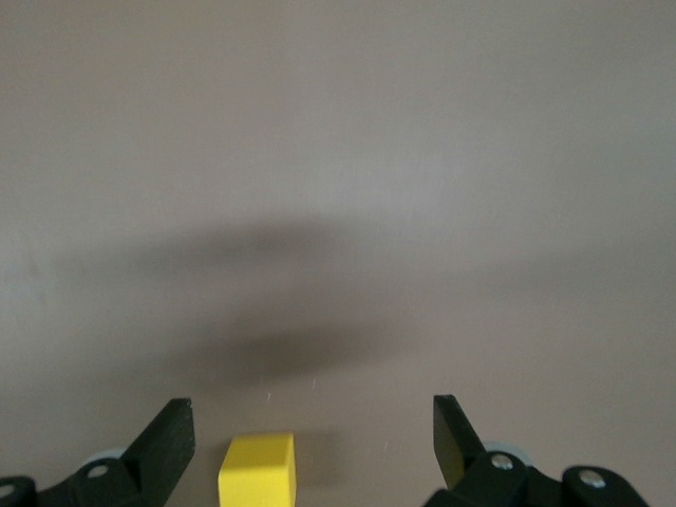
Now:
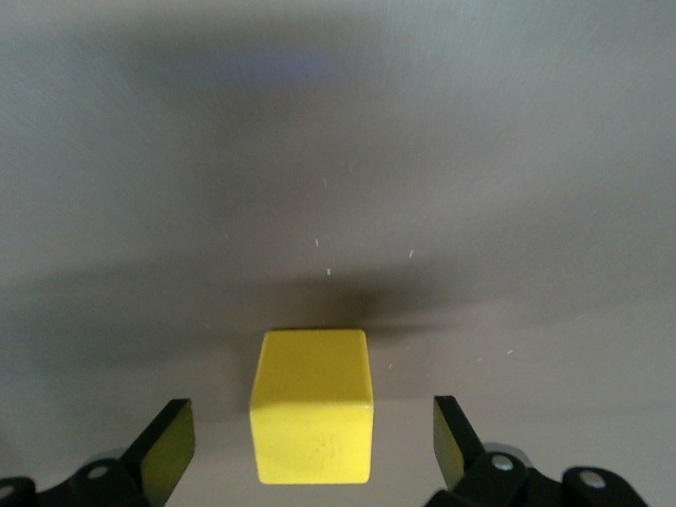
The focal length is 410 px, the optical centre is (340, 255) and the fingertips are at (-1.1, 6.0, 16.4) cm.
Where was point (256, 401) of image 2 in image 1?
[223, 471]
